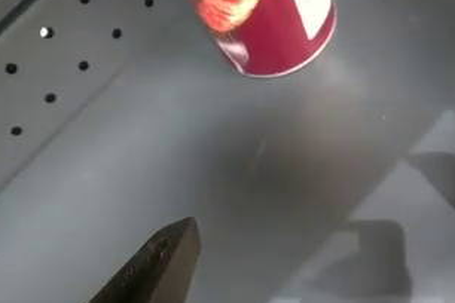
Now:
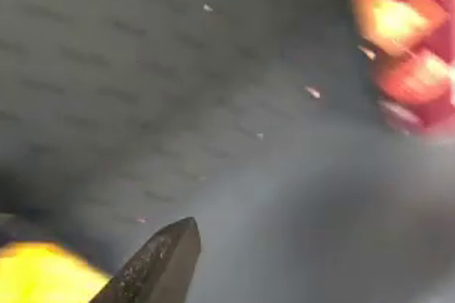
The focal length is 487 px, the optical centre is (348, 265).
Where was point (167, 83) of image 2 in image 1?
out of view
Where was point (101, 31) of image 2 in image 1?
out of view
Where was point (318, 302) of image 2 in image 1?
out of view
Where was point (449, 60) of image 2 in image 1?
out of view
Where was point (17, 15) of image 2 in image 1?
out of view
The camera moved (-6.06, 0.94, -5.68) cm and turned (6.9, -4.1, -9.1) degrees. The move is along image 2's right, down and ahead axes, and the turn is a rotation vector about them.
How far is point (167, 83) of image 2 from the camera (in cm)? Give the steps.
Same point in image 1: out of view, so can't triangulate
Depth by eye ≈ 25.1 cm
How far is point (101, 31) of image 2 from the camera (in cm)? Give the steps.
Same point in image 1: out of view, so can't triangulate
Depth by eye ≈ 21.4 cm
